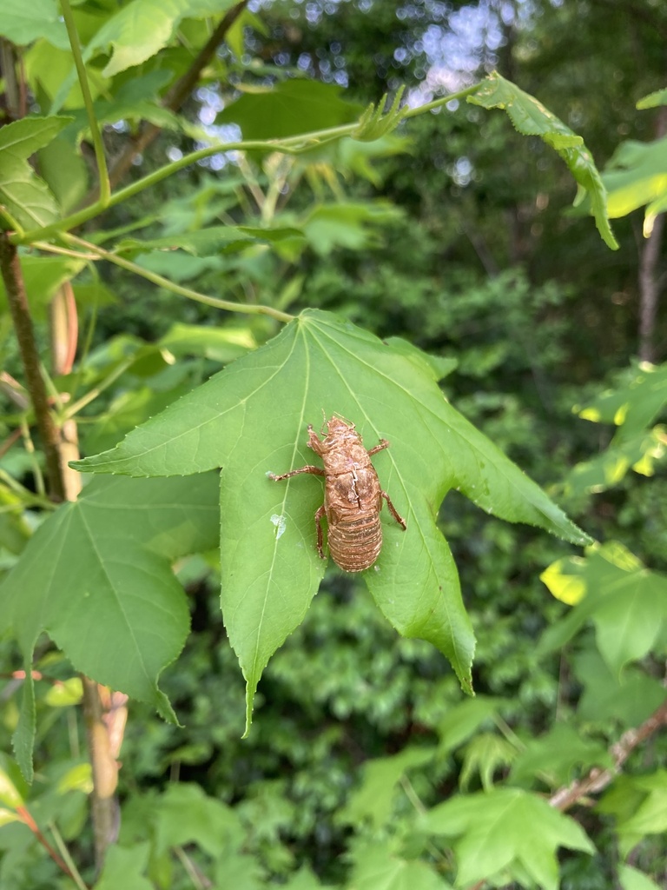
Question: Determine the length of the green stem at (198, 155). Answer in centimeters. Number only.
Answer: 8.9

